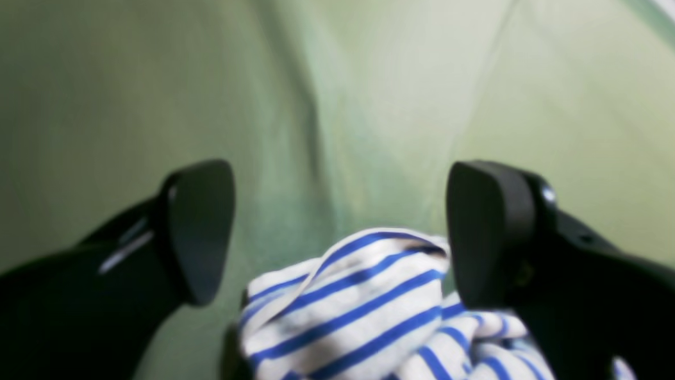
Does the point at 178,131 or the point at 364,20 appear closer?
the point at 178,131

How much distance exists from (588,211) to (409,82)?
166 mm

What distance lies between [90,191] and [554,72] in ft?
1.177

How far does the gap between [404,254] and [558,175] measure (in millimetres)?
159

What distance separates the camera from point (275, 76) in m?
0.224

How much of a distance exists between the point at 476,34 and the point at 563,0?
0.148 metres

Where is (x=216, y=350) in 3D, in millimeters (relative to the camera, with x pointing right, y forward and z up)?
(-55, 157, -73)

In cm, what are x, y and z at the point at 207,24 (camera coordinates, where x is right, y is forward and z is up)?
(-8.1, 22.4, 10.4)

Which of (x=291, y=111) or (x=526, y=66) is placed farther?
(x=526, y=66)

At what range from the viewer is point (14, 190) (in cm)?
16.0

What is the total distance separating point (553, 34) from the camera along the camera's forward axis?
332 millimetres

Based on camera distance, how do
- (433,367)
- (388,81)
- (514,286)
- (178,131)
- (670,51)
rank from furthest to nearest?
(670,51) → (388,81) → (178,131) → (433,367) → (514,286)

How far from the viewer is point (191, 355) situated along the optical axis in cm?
15.4

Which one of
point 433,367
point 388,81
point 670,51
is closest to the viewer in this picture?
point 433,367

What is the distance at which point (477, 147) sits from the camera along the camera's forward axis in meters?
0.248

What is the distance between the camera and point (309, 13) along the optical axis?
0.252 meters

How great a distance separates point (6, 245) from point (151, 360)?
0.262 feet

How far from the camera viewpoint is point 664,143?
320 millimetres

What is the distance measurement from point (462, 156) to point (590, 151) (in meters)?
0.129

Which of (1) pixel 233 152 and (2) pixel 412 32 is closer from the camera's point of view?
(1) pixel 233 152

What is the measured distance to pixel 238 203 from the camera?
0.186 meters

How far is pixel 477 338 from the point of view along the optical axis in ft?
0.505

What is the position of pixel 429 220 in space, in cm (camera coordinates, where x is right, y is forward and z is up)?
(5.7, 21.4, -1.9)
